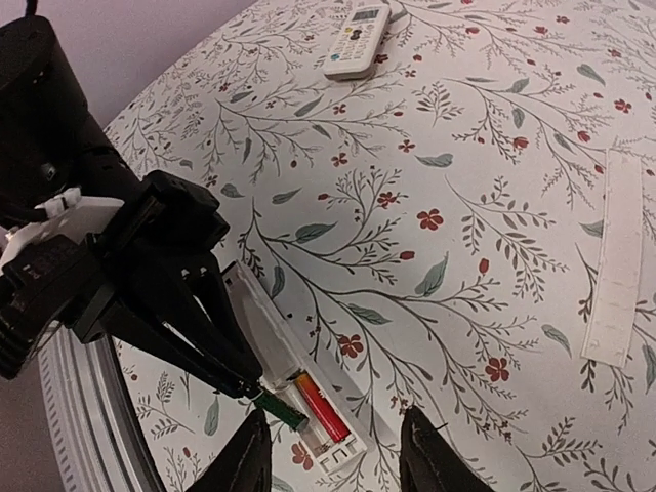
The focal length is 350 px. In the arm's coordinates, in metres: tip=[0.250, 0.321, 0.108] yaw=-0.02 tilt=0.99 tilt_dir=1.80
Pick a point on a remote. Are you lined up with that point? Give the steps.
Remote: pixel (352, 55)
Going straight down, the gripper lands at: (397, 418)
Gap right in the image ≈ -0.003 m
Gap up in the image ≈ 0.304 m
Image right, in the arm's axes = (cos(yaw), sin(yaw)) = (cos(-0.02), sin(-0.02)) = (1.000, -0.020)
Image up, in the arm's axes = (-sin(yaw), cos(yaw)) = (0.020, 1.000)
Move = gap right × image right + gap up × image up = -0.003 × (1.000, -0.020) + 0.304 × (0.020, 1.000) = (0.003, 0.304) m
Target = tip + move = (0.250, 0.321) + (0.003, 0.304) = (0.253, 0.625) m
Distance to move = √(0.003² + 0.304²) = 0.304 m
Lined up (within 0.02 m)? 0.304 ≥ 0.02, so no
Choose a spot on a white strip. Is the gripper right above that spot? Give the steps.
White strip: pixel (607, 342)
Going straight down, the gripper lands at: (397, 418)
Gap right in the image ≈ 0.126 m
Gap up in the image ≈ 0.022 m
Image right, in the arm's axes = (cos(yaw), sin(yaw)) = (cos(-0.02), sin(-0.02)) = (1.000, -0.020)
Image up, in the arm's axes = (-sin(yaw), cos(yaw)) = (0.020, 1.000)
Move = gap right × image right + gap up × image up = 0.126 × (1.000, -0.020) + 0.022 × (0.020, 1.000) = (0.126, 0.019) m
Target = tip + move = (0.250, 0.321) + (0.126, 0.019) = (0.376, 0.340) m
Distance to move = √(0.126² + 0.019²) = 0.127 m
Lined up (within 0.02 m)? 0.127 ≥ 0.02, so no
